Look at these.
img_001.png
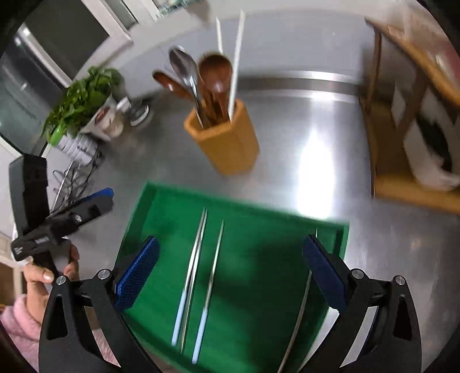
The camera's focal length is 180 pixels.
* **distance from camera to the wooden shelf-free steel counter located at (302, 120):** 0.291 m
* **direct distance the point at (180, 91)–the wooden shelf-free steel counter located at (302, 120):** 0.217 m
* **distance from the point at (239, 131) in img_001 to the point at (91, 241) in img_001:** 0.470 m
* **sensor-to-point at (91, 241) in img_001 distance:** 0.360 m
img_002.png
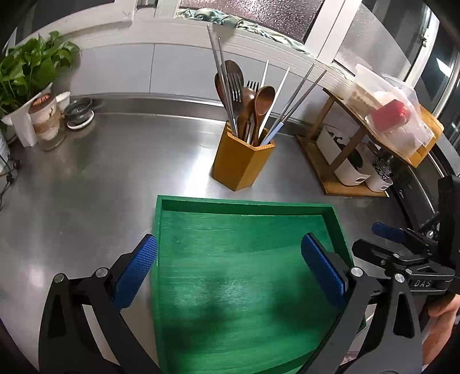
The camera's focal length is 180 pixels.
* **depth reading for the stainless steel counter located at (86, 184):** 0.235 m
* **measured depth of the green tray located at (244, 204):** 0.258 m
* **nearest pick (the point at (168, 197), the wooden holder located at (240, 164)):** The point at (168, 197)
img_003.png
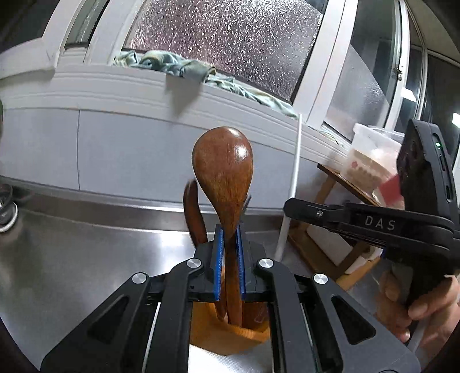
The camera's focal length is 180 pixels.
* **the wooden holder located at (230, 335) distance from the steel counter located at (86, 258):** 0.221 m
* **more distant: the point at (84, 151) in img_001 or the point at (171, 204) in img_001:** The point at (84, 151) in img_001
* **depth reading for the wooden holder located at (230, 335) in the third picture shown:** 0.098 m
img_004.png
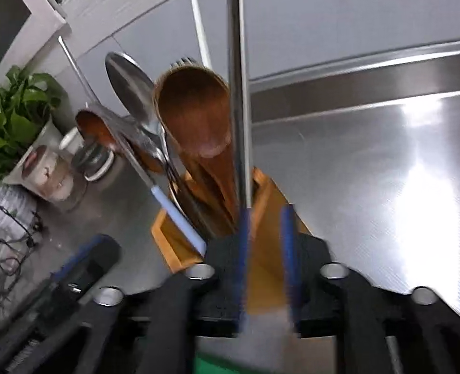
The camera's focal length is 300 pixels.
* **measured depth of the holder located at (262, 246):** 0.159 m
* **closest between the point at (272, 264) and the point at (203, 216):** The point at (272, 264)
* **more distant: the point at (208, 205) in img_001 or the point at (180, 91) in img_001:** The point at (208, 205) in img_001
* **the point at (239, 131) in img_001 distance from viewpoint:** 0.217 m
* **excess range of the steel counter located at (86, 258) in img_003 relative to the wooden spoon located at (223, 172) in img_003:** 0.066 m
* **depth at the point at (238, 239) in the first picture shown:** 0.231 m
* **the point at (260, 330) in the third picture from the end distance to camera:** 0.172 m
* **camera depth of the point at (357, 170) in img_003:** 0.319 m
